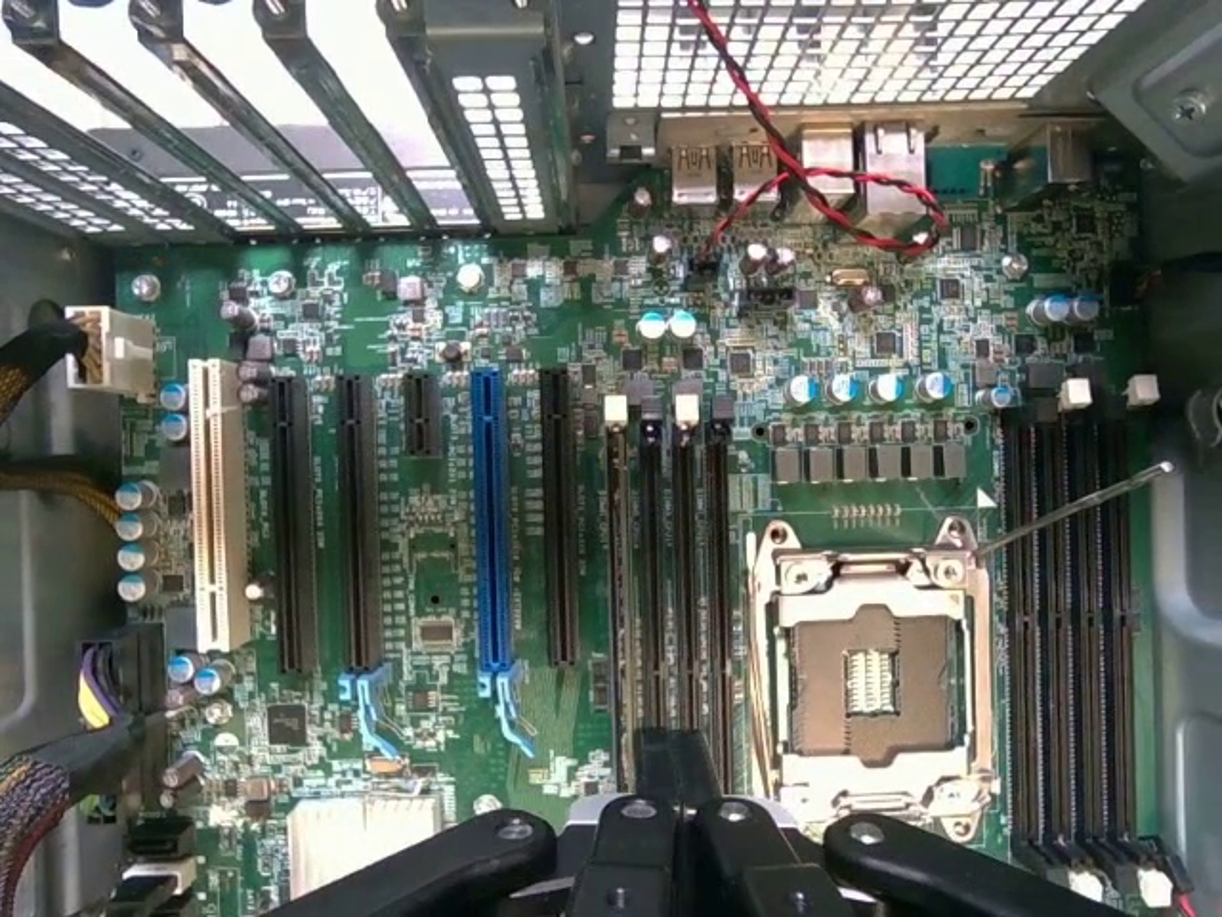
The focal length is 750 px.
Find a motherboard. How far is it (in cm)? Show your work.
Pixel: (499, 505)
Edge pixels: (124, 537), (1146, 527)
Apparent size = √((1146 − 124)² + (537 − 527)²) = 1022 px
Physical size ≈ 31.5 cm
Depth = focal length × physical size ÷ apparent size = 750 × 31.5 ÷ 1022 = 23.1 cm
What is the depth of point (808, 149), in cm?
20.6
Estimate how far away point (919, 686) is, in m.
0.232
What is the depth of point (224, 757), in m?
0.232
